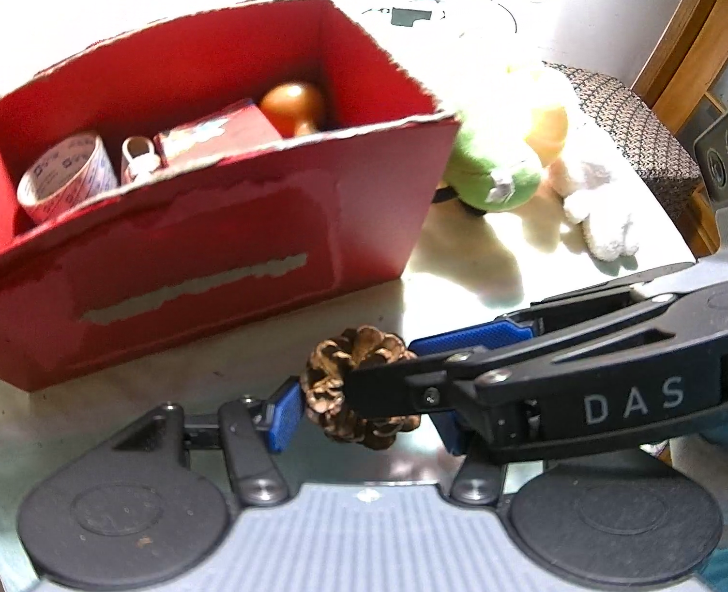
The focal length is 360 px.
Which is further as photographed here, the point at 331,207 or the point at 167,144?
the point at 167,144

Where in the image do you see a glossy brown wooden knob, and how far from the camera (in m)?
(292, 105), 0.249 m

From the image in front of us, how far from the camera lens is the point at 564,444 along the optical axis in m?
0.06

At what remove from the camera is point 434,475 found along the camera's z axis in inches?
7.28

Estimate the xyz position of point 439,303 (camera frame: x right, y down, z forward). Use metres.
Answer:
(0.050, 0.005, 0.238)

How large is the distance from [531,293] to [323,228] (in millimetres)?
171

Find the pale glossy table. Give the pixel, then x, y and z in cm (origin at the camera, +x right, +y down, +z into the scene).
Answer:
[457, 275], at (6.6, -1.5, 25.0)

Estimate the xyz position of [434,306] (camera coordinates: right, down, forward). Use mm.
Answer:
(47, 7, 236)

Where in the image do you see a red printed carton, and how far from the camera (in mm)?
(219, 132), 237 mm

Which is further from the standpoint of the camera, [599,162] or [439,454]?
[599,162]

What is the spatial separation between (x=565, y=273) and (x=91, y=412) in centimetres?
36.4

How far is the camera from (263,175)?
119mm

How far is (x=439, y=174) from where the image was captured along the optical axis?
160 millimetres

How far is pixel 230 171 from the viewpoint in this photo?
11.1cm

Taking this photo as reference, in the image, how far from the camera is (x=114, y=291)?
134 mm

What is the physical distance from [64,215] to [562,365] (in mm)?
152

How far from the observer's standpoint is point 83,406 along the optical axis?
175mm

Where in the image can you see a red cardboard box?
(244, 246)

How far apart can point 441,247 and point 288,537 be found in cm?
23.4

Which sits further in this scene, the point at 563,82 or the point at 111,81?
the point at 563,82

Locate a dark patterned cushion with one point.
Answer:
[636, 125]

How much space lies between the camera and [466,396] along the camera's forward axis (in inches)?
3.25
